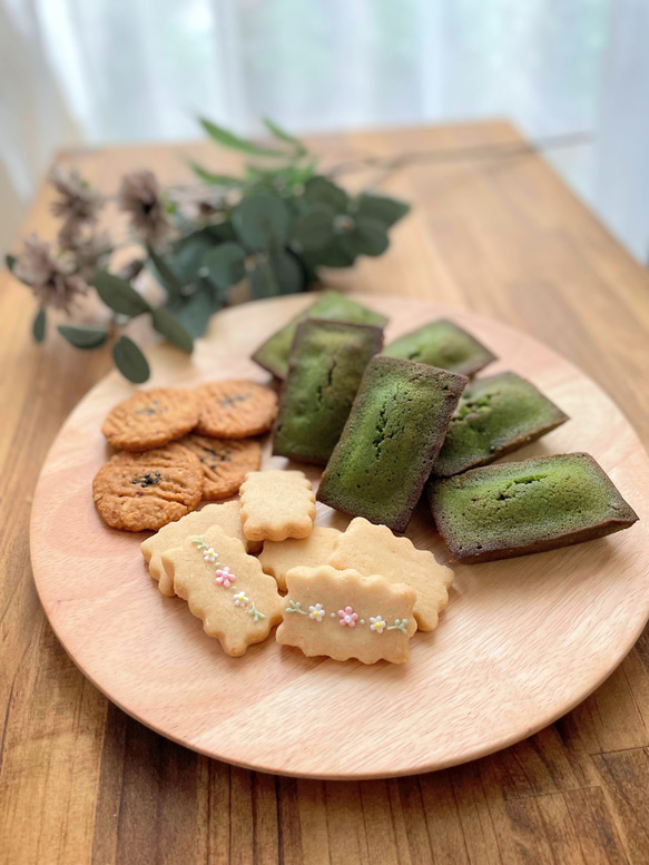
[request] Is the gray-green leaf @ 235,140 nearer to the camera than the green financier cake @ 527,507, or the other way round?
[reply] Closer: the green financier cake
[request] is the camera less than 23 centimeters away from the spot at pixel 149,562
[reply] No.
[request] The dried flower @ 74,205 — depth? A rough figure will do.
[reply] Approximately 68 centimeters.
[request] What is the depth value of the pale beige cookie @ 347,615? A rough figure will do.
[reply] That's 50 centimeters.
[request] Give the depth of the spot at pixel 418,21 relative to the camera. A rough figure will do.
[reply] Roughly 102 centimeters.
